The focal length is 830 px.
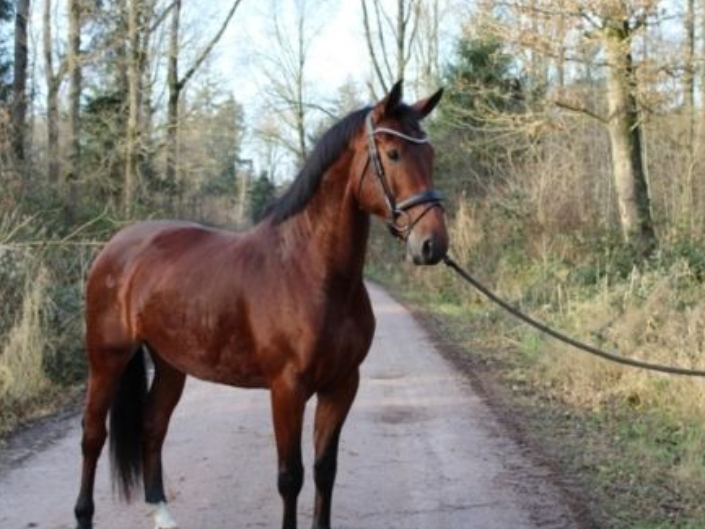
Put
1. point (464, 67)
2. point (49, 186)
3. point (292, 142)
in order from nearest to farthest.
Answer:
point (49, 186), point (464, 67), point (292, 142)

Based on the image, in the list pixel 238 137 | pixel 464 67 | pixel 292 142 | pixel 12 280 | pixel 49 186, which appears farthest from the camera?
pixel 238 137

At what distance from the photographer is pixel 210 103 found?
96.8ft

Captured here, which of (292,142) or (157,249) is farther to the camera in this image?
(292,142)

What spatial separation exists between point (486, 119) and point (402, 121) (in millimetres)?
10025

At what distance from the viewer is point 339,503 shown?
5.08 metres

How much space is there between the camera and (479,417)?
7.50 metres

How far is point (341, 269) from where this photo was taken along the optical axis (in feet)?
12.6

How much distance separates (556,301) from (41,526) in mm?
9627

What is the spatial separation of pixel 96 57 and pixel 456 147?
10.2 m

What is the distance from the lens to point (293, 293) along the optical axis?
3.83 m

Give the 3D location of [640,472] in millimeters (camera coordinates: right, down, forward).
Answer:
(1903, 1378, 5528)

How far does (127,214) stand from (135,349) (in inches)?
485

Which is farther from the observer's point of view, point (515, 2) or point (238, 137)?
point (238, 137)

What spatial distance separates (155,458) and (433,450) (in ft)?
7.92

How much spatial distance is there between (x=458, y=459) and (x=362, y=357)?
8.06 ft

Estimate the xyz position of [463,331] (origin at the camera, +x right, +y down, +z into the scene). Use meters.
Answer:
(1.84, 1.11, 13.86)

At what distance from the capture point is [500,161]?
22.6 meters

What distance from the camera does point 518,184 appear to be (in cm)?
1785

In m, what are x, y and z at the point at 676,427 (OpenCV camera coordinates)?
(2.51, 1.26, 6.50)

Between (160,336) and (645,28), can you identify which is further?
(645,28)

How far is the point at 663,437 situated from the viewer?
6314mm

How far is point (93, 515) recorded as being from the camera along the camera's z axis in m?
4.56
